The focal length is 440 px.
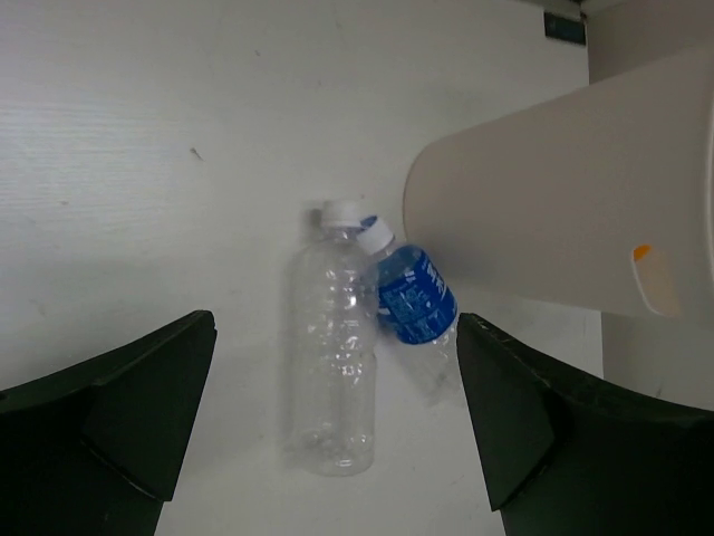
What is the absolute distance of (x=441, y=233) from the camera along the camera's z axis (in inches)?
15.47

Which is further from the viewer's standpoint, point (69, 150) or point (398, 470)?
point (398, 470)

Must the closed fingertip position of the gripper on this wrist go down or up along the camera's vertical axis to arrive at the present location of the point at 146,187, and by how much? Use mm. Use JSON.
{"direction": "up", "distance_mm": 74}

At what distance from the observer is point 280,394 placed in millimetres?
358

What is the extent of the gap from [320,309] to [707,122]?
27.2 cm

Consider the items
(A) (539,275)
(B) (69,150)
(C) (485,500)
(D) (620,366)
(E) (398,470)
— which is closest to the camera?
(B) (69,150)

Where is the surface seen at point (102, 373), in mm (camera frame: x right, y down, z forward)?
(-51, 21, 91)

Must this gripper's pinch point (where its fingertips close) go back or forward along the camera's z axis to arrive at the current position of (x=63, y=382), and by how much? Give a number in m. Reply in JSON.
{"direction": "back", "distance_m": 0.064}

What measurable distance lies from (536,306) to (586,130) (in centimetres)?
33.9

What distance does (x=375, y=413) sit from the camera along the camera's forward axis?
1.376 feet

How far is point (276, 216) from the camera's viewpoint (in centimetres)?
34.9

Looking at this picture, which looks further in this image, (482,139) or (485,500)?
(485,500)

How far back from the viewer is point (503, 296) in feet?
1.74

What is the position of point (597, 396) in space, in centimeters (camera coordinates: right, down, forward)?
(4.3, 2.2, 7.6)

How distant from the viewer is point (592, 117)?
278 millimetres

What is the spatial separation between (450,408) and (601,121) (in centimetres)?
32.7

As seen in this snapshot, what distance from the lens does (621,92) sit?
0.27m

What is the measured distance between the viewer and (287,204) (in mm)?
354

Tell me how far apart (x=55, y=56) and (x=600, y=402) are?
12.70 inches

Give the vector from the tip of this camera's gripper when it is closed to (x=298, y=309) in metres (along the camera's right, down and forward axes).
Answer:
(-0.036, 0.014, 0.212)

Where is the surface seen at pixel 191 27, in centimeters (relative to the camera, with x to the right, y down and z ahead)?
(-11.0, -17.1, 30.3)

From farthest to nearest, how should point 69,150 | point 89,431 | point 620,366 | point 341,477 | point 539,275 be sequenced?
point 620,366, point 341,477, point 539,275, point 69,150, point 89,431

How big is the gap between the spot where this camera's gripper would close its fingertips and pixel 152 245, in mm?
197

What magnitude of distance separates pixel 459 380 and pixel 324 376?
7.66 inches

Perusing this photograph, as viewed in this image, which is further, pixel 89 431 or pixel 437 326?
pixel 437 326

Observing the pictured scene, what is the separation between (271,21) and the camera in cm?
33.8

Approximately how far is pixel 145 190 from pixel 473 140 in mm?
262
